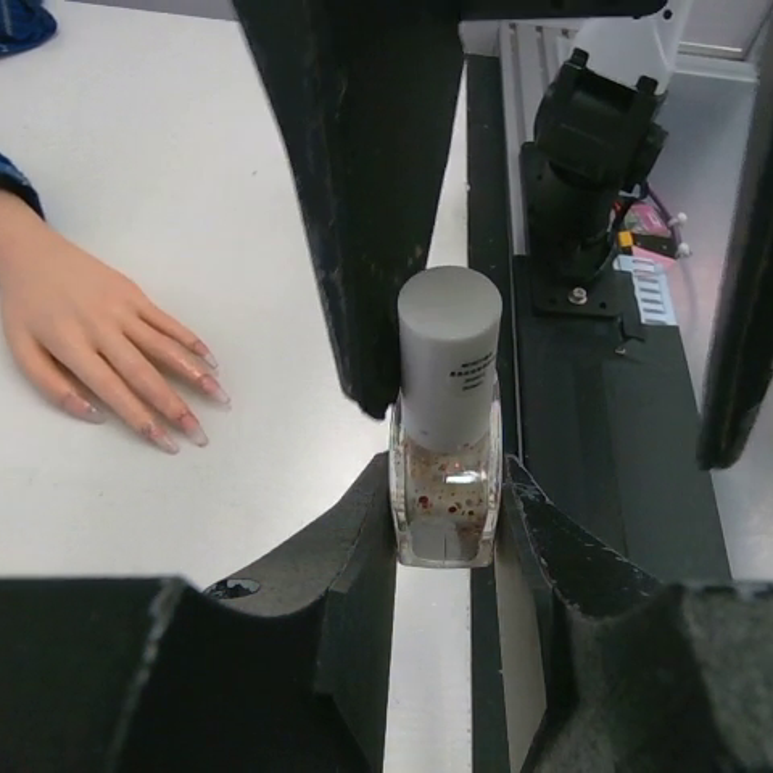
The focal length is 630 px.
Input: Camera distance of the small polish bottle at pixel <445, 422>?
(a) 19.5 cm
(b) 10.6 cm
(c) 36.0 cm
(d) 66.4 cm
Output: (b)
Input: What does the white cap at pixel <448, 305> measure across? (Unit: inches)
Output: 0.6 in.
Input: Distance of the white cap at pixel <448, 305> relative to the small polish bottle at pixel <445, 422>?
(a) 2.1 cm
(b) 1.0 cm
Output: (a)
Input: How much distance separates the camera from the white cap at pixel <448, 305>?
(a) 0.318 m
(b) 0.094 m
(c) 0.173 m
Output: (b)
